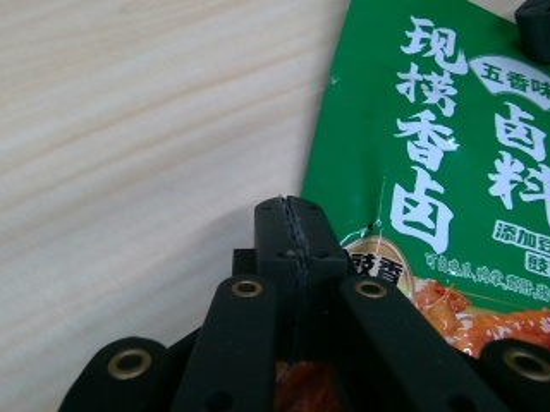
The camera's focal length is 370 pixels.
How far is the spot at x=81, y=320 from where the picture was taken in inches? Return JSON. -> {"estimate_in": 3.9}
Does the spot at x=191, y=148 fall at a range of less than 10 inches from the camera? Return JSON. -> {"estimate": true}
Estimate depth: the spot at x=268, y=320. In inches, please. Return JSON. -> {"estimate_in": 2.4}
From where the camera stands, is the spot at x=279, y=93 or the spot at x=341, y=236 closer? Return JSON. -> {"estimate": "spot at x=341, y=236"}
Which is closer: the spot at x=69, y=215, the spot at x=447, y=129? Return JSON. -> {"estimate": "spot at x=69, y=215"}
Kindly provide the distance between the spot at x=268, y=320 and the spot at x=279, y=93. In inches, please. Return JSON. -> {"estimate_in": 3.8}
